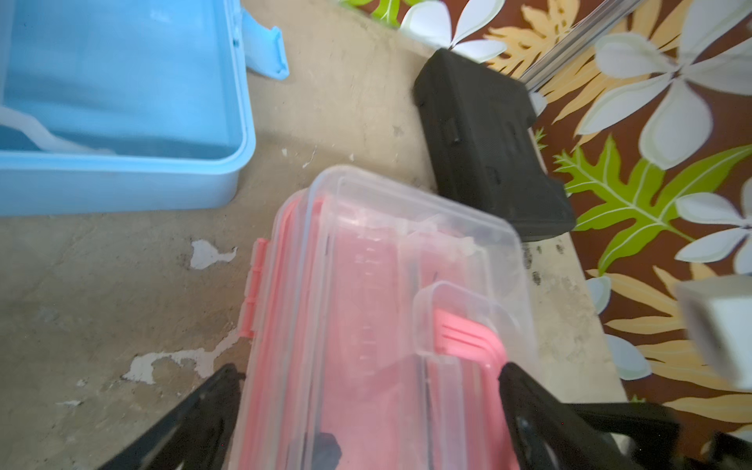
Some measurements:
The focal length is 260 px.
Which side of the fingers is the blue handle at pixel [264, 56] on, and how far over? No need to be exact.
Left by 10 cm.

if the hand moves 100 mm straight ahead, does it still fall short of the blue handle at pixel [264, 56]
Yes.

